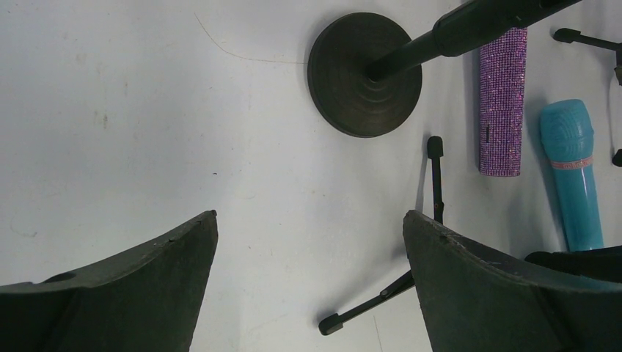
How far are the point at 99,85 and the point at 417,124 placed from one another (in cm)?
27.3

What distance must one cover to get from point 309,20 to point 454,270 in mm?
245

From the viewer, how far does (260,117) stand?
0.868ft

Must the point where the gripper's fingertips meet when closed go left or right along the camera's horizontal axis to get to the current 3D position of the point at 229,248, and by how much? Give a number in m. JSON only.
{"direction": "left", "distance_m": 0.069}

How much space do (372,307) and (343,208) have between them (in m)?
0.096

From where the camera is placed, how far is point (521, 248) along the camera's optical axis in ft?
1.216

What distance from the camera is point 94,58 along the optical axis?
225 mm

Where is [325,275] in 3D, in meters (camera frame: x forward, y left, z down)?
(0.293, -0.011, 0.092)

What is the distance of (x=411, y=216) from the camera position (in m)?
0.136

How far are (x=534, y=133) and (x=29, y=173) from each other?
48.0 centimetres

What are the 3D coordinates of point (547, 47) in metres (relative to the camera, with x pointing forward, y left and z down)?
(0.361, -0.271, -0.150)

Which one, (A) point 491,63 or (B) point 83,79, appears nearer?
(B) point 83,79

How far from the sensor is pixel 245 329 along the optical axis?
273mm

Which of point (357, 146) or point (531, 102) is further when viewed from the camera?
point (531, 102)

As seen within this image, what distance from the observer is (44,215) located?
22.2cm

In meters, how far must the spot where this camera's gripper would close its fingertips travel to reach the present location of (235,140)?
0.136

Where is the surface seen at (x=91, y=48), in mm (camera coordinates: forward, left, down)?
(224, 159, -92)

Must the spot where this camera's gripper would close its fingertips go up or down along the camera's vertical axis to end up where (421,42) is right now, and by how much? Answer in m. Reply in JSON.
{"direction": "up", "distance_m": 0.105}

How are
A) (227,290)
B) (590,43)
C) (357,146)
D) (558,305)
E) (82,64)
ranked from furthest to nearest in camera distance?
(590,43) → (357,146) → (227,290) → (82,64) → (558,305)

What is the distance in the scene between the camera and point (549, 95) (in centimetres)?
36.7

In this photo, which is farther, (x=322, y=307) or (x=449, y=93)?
(x=449, y=93)

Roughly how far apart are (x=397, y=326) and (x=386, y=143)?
0.618ft

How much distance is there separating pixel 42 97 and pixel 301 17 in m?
0.202

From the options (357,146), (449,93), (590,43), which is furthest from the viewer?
(590,43)

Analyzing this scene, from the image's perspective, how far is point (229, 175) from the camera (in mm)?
260

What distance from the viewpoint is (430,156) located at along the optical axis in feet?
1.022

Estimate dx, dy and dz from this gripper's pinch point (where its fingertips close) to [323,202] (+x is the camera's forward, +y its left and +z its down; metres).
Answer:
(0.138, -0.010, 0.005)
